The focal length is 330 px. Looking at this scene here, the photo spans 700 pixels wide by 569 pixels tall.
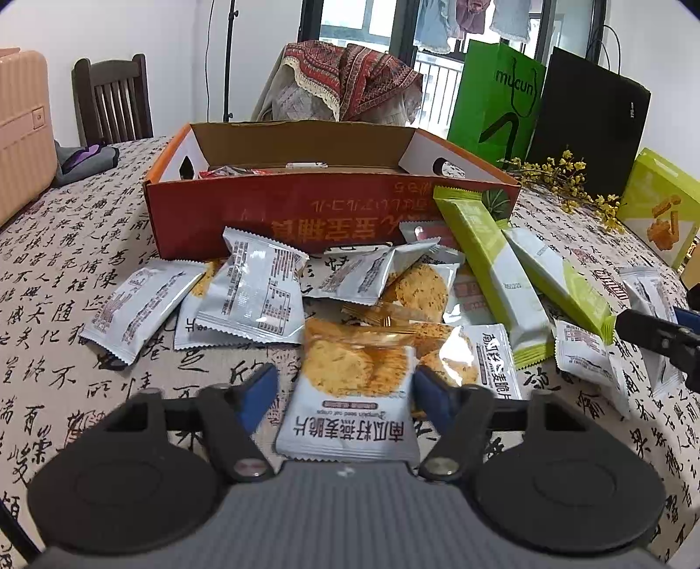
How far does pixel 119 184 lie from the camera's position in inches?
13.70

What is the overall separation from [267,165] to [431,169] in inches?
8.64

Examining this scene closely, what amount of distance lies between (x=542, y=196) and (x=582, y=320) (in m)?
0.397

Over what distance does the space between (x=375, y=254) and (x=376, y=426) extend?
11.4 centimetres

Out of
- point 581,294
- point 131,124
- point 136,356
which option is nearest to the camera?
point 136,356

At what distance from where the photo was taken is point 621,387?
15.0 cm

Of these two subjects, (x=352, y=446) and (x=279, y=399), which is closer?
(x=352, y=446)

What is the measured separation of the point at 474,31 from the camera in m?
2.393

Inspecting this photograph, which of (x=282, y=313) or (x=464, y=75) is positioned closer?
(x=282, y=313)

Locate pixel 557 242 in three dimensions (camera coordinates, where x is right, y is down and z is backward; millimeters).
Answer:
(275, -64, -361)

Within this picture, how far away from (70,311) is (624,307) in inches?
20.51

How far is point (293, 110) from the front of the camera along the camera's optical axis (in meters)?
0.983

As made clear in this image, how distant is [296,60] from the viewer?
941mm

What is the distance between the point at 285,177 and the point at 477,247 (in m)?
0.143

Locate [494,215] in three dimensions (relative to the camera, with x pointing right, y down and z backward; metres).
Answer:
(0.143, -0.074, -0.290)

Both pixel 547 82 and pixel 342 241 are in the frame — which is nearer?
pixel 342 241

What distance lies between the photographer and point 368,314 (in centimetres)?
20.7

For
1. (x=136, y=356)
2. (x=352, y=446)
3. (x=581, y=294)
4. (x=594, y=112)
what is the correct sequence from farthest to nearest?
1. (x=594, y=112)
2. (x=581, y=294)
3. (x=136, y=356)
4. (x=352, y=446)

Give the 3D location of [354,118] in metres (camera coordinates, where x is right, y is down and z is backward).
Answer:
(0.026, -0.625, -1.068)

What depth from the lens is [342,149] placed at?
0.428 metres

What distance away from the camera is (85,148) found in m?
0.444

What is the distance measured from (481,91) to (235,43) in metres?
1.390

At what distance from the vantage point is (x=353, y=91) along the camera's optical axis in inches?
37.88
